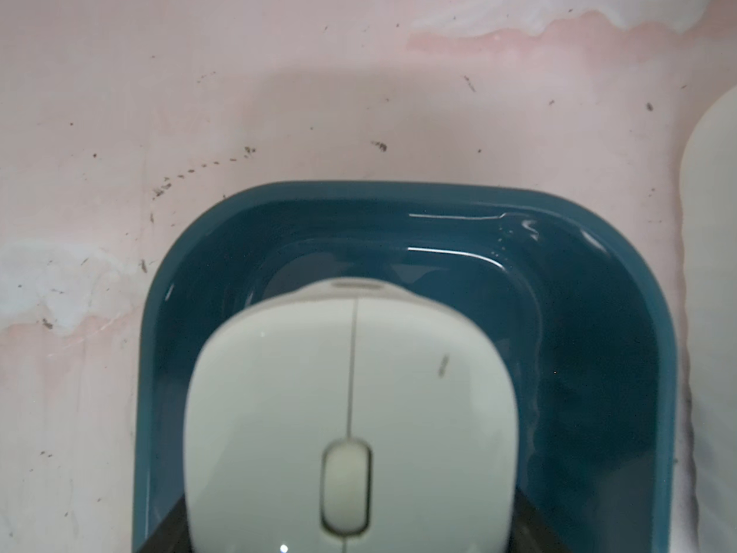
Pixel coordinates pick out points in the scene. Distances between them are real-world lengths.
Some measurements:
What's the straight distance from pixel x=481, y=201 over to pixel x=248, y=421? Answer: approx. 3.6 in
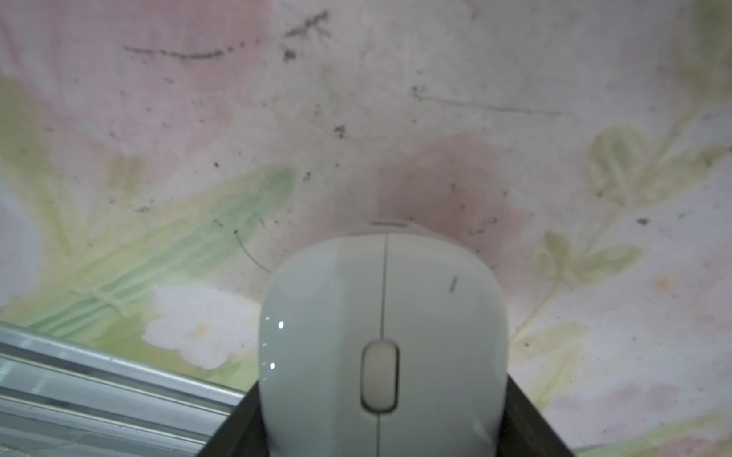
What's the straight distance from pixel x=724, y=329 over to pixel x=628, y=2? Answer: approx. 5.5 in
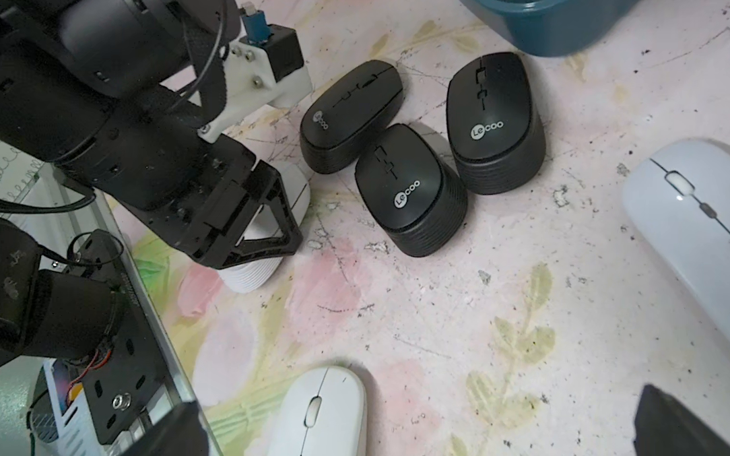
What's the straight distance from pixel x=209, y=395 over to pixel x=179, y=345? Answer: approx. 2.2 in
